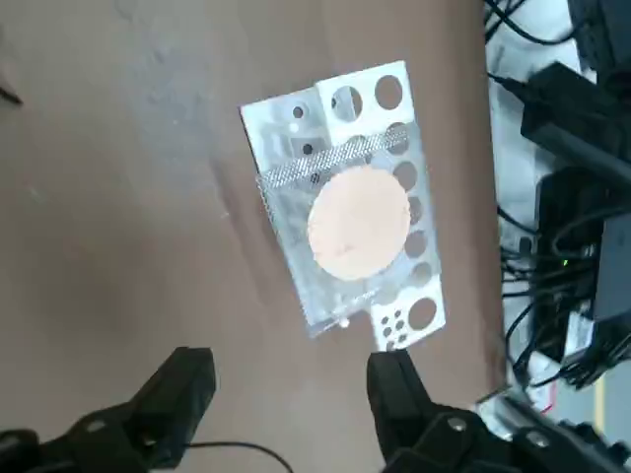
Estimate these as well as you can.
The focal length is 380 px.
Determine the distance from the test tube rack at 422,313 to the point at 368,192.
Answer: 122 mm
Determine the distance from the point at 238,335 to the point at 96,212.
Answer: 166 mm
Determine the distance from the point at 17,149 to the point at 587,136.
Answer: 521 mm
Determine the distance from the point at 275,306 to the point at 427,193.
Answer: 182 mm
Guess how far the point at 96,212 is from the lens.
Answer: 296 mm
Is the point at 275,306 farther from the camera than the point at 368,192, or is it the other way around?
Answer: The point at 275,306
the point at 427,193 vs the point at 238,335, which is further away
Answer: The point at 238,335
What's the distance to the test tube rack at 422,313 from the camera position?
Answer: 324 mm
